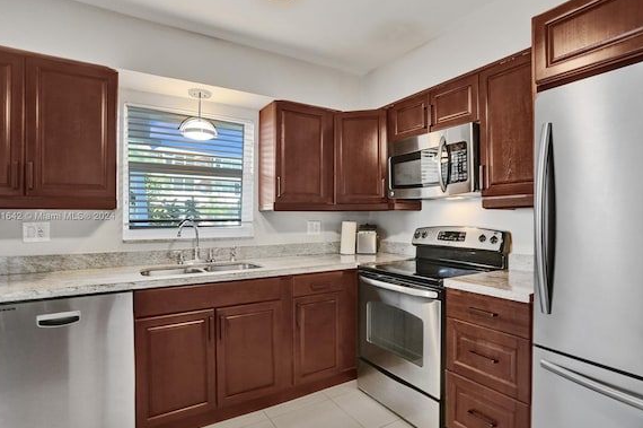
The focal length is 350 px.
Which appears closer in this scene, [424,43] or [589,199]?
[589,199]

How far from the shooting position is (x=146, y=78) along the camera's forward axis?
2.41 meters

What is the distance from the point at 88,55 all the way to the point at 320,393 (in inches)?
108

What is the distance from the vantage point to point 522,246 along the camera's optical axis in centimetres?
223

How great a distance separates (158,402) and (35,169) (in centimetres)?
145

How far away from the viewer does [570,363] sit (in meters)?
1.38

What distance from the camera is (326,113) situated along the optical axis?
2.97 m

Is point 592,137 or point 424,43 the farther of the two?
point 424,43

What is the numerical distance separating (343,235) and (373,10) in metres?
1.77

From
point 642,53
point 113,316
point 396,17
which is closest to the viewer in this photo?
point 642,53

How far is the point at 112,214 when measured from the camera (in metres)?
2.48

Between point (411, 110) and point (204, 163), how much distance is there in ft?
5.54

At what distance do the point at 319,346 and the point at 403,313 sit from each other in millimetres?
692

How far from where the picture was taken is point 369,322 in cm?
257

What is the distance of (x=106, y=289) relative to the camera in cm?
189

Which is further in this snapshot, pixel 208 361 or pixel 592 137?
pixel 208 361

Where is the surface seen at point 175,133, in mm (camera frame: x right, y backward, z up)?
(-1119, -2764, 613)

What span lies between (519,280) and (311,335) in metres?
1.40

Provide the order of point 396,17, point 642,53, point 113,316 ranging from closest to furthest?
point 642,53, point 113,316, point 396,17

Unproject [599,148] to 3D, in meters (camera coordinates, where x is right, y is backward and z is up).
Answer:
(1.04, -1.30, 0.24)

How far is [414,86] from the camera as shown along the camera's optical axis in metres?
2.94

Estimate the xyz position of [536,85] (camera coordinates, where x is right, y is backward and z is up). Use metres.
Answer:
(1.02, -1.65, 0.61)

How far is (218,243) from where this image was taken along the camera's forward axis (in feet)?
9.37
